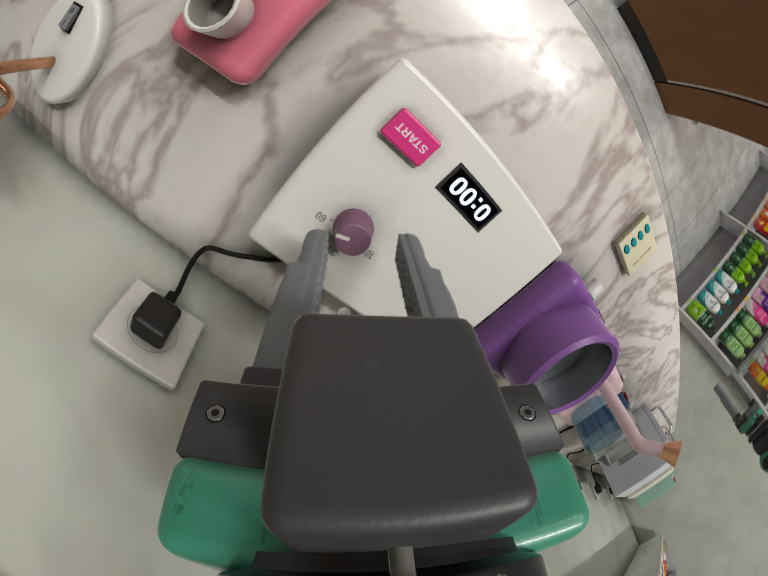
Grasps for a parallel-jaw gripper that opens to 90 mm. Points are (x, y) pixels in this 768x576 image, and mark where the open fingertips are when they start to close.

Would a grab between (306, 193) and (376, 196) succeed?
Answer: No

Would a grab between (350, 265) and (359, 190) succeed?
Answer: Yes

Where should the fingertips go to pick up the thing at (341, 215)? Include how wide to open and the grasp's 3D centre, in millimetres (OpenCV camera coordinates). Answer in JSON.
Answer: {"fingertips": [[320, 227], [387, 227]], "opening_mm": 45, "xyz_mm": [-20, -40, 202]}

